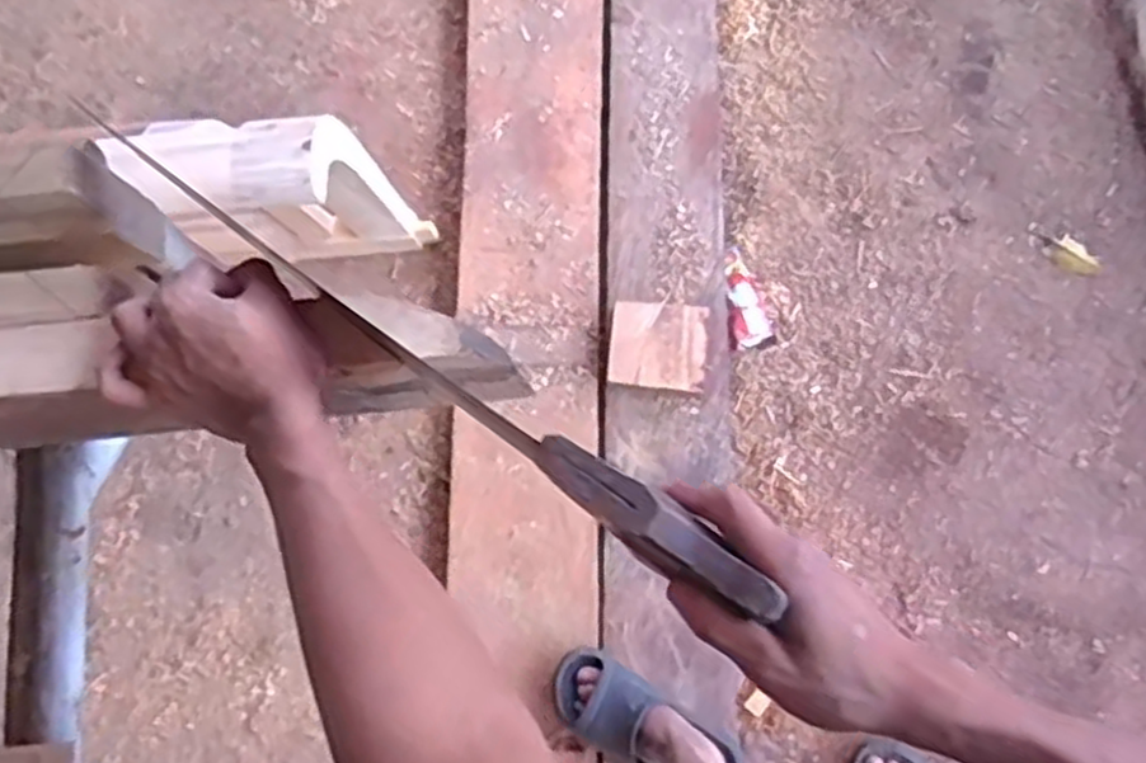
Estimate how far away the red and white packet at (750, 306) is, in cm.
148.5
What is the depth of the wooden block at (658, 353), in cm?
138.7
